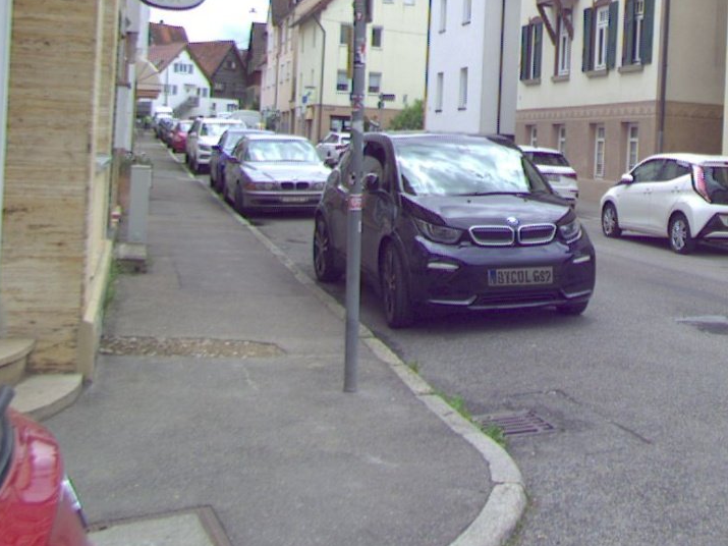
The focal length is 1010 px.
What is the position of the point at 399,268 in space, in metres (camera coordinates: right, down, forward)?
(0.30, -0.04, 8.18)

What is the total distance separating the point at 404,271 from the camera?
26.9 feet

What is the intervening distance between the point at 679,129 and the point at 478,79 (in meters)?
12.6

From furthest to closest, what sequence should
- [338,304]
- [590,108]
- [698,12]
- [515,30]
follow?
[515,30]
[590,108]
[698,12]
[338,304]

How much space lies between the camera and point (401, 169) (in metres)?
8.95

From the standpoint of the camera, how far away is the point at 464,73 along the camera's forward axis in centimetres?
3613

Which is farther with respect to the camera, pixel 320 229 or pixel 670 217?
pixel 670 217

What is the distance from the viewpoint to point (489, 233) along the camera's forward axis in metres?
8.05

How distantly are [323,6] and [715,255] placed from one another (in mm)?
54633

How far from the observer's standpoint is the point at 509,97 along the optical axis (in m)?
34.1

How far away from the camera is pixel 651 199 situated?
50.2ft

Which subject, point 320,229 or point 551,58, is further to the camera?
point 551,58

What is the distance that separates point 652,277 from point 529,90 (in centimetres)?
1979

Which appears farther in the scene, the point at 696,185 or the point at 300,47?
the point at 300,47

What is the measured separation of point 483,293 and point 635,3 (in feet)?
57.3

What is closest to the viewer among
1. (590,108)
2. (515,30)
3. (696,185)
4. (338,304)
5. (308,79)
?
(338,304)

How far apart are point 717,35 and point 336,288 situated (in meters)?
15.5

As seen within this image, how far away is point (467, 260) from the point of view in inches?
312

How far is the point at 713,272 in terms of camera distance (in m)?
11.8

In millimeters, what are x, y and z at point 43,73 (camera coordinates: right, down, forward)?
(-1704, -1050, 5703)

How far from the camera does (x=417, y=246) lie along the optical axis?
26.5ft

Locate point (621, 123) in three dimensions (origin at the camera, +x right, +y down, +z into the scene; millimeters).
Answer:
(6312, -3468, 24000)

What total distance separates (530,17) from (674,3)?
321 inches
